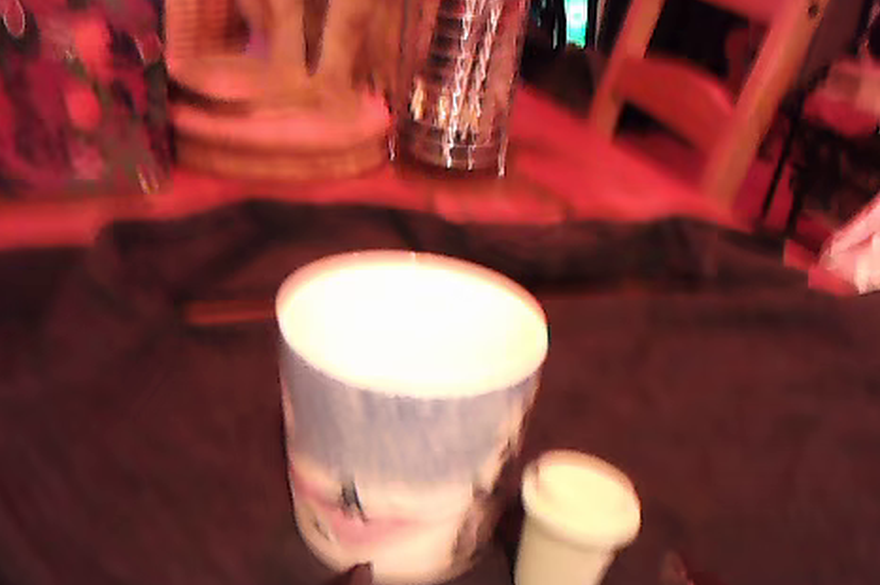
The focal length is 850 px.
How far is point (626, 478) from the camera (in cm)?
32.7
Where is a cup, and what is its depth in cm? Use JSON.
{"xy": [582, 504], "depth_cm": 25.1}
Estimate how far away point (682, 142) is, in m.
0.90
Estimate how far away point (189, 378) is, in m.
0.35
